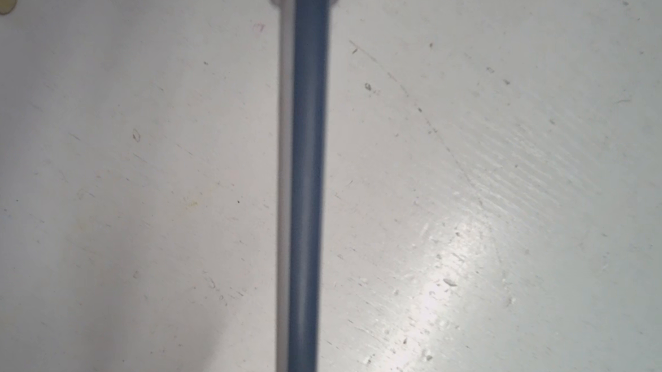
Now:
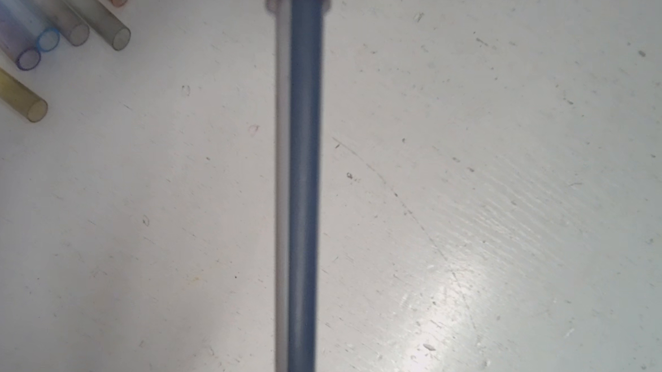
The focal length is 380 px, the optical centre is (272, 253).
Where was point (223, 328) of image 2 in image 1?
[224, 258]
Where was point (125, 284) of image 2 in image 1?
[115, 209]
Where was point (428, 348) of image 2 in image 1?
[448, 283]
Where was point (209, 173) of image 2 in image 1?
[208, 82]
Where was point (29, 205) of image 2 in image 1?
[2, 117]
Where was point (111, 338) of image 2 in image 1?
[102, 268]
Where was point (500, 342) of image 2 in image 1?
[527, 277]
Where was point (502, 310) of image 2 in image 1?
[531, 242]
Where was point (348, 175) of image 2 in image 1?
[367, 86]
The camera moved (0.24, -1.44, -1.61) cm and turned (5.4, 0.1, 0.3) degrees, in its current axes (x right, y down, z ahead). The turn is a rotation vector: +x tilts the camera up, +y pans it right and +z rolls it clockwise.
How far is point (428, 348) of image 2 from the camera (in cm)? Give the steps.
Same point in image 1: (448, 283)
Lens distortion: small, but non-square pixels can throw off triangulation
Depth by eye ≈ 17.3 cm
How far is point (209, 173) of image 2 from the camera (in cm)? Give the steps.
Same point in image 1: (208, 82)
Lens distortion: small, but non-square pixels can throw off triangulation
Depth by eye ≈ 16.4 cm
